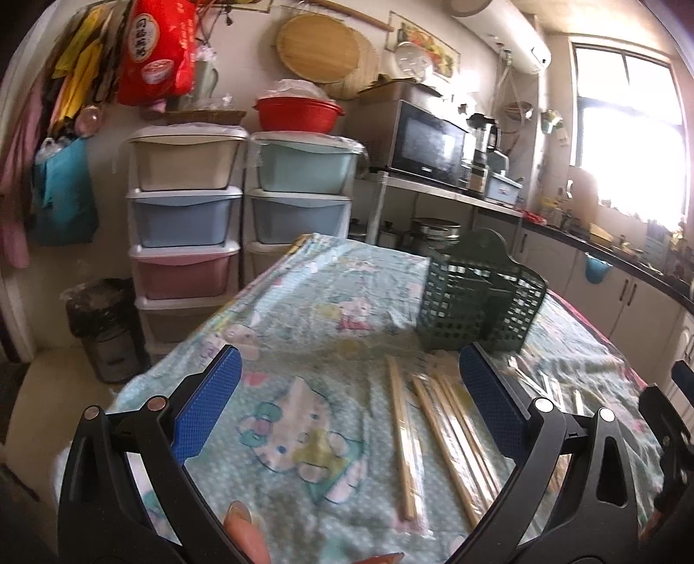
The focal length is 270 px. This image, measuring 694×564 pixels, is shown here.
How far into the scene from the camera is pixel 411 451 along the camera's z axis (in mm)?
181

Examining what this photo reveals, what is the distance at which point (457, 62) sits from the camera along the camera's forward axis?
1164mm

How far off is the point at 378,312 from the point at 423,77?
128.1 centimetres

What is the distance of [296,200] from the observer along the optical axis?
0.724 meters

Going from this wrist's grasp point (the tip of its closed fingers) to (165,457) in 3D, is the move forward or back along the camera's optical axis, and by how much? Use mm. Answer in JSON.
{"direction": "back", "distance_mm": 87}

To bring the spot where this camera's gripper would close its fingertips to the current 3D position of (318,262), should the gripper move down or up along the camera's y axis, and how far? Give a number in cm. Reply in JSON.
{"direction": "up", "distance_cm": 6.6}

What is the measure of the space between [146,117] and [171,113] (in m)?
0.254

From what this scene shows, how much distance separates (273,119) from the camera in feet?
2.254

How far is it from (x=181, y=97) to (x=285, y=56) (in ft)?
1.401

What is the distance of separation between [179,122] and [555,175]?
2.352 meters

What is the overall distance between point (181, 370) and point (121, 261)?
0.911 meters

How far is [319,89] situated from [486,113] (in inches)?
53.05

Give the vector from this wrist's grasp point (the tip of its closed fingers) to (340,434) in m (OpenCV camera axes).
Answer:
(-0.004, 0.095, 0.064)

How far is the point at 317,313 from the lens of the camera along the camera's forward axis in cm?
38.2

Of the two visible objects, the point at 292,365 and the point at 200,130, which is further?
the point at 200,130

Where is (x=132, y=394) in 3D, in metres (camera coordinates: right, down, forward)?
(-0.194, 0.107, 0.168)

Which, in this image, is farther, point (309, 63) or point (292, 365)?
point (309, 63)

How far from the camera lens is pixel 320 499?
0.136 meters

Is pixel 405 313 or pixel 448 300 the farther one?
pixel 405 313

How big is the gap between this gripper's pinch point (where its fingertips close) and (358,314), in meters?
0.265

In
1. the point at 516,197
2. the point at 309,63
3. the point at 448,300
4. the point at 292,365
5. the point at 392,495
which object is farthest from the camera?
the point at 516,197

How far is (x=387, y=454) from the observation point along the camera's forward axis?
0.179m

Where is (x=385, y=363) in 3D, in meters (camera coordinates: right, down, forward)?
(0.045, 0.099, 0.294)

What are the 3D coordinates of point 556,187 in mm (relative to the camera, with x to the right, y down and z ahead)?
(1646, -699, 1524)

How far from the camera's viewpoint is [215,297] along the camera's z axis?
2.441ft

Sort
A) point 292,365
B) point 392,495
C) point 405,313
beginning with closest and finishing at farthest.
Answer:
point 392,495 < point 292,365 < point 405,313

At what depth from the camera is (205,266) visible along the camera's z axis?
68.3cm
